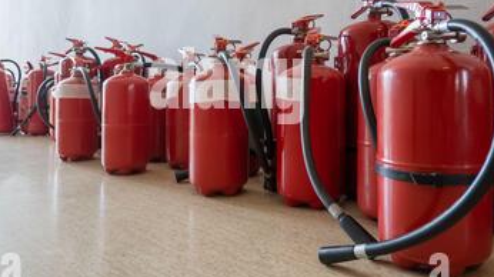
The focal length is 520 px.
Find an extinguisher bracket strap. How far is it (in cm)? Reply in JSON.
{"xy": [426, 177], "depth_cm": 91.5}
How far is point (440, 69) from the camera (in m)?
0.910
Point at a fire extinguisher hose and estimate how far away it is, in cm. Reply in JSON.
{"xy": [473, 189], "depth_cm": 79.4}
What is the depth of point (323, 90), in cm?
133.1
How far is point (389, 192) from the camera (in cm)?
96.5
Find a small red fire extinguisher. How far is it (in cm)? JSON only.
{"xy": [430, 143], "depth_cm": 92.0}
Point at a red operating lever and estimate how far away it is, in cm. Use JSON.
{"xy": [420, 20], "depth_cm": 98.5}
